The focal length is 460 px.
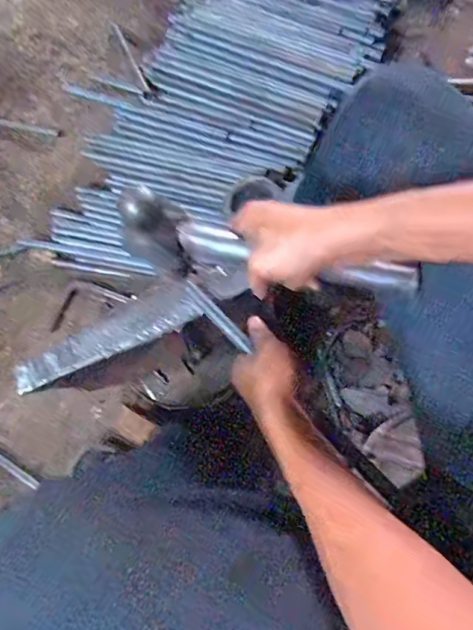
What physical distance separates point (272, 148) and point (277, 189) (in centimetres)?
9.6

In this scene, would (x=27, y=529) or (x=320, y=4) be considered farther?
(x=320, y=4)

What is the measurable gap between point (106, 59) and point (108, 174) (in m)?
0.309

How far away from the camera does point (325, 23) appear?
934 mm

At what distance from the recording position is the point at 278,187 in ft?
2.745

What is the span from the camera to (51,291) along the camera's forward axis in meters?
0.871

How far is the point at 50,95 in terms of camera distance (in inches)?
39.77

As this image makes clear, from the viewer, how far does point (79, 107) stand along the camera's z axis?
0.987 metres

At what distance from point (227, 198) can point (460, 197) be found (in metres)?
0.542

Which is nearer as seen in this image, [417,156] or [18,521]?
[18,521]

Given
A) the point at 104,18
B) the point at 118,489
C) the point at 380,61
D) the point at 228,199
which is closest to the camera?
the point at 118,489

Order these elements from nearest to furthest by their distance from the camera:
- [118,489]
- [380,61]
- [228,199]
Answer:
[118,489]
[228,199]
[380,61]

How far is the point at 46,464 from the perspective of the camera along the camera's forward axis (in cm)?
77.1

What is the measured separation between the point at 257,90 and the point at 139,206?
2.093 ft

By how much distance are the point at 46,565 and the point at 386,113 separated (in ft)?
3.164

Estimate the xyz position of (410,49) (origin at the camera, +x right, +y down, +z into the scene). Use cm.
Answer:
(39.5, -60.2, 104.8)

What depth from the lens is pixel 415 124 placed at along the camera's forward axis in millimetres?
855

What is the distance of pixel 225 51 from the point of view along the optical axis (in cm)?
89.5

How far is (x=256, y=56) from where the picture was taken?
2.907 ft

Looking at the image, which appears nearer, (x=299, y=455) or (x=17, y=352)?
(x=299, y=455)

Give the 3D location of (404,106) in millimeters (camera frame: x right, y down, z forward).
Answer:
(311, -386, 858)

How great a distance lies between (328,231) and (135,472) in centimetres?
52.4

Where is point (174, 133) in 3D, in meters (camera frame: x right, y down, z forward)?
(-0.120, -0.354, 0.899)
